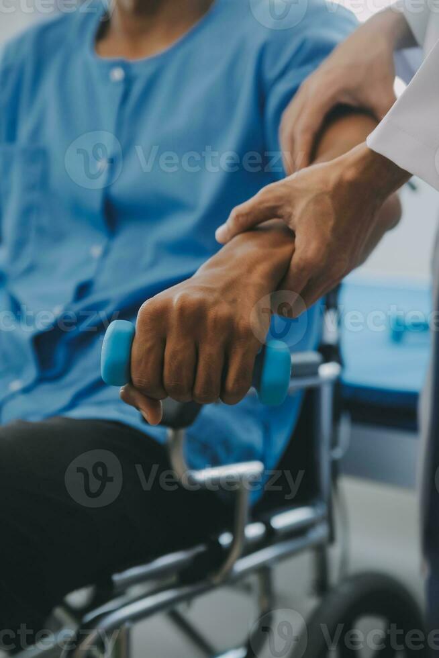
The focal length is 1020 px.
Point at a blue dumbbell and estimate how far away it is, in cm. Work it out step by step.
Pixel: (262, 374)
Opposite edges: (102, 350), (290, 374)
Span in the image = √((290 − 102)² + (374 − 350)²) = 190 px
Physical span ≈ 16.0 cm
Depth = focal length × physical span ÷ span in the image = 1020 × 16.0 ÷ 190 = 85.9 cm
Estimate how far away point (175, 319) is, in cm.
86.5
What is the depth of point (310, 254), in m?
0.920
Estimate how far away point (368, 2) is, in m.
1.182
